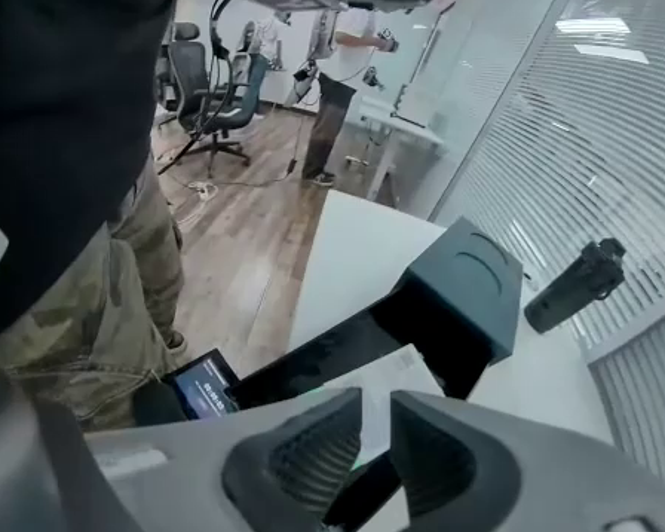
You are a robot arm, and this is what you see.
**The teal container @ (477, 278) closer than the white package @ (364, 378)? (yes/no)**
no

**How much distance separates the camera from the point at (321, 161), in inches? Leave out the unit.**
71.2

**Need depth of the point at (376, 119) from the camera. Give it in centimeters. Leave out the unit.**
128.0

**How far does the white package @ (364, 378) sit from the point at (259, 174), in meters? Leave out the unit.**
1.918

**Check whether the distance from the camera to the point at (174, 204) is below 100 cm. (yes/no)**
no

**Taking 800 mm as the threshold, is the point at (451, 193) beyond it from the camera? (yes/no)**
yes

